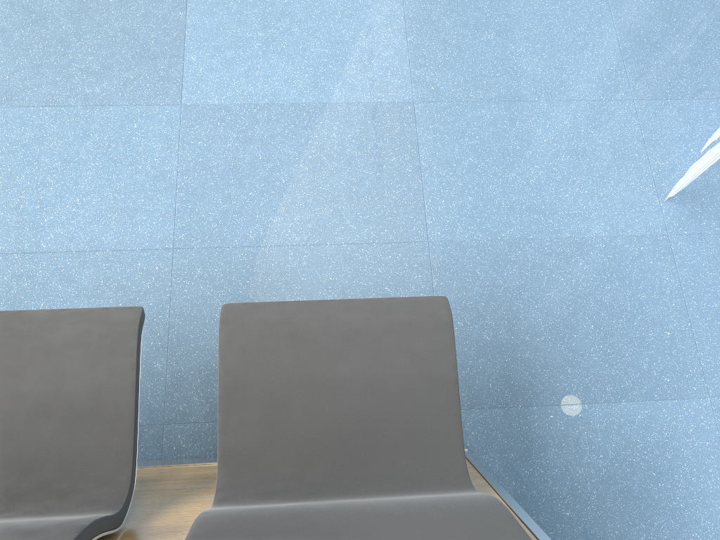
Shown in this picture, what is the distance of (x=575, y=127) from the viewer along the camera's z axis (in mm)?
2018

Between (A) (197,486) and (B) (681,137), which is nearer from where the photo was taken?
(A) (197,486)

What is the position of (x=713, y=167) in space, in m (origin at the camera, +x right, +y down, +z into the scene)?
(1.13, -0.33, 1.99)

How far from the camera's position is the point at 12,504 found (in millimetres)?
1149

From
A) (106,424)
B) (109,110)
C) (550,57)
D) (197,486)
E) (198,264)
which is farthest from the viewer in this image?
(550,57)

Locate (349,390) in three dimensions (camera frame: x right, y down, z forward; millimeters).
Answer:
(-21, 246, 1271)

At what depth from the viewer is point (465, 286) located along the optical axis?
5.89 feet

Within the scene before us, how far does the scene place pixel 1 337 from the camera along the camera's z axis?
1253 mm

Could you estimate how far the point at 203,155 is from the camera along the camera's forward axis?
1899 millimetres

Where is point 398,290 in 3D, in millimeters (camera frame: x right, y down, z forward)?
(109, 59, 1778)

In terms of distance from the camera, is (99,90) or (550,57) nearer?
(99,90)

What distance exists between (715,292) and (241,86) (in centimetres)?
158

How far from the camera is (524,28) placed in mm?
2154

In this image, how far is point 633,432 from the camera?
1672mm

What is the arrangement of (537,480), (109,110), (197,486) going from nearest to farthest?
(197,486) < (537,480) < (109,110)

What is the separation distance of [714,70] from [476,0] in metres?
0.85

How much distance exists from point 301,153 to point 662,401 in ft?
4.13

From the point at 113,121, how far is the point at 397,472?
1.38 m

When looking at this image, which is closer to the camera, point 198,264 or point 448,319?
point 448,319

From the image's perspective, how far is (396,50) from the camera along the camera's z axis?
2.09 meters

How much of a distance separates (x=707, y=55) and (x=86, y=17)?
211cm

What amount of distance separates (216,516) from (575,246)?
1319 millimetres

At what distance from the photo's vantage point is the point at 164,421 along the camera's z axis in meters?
1.61
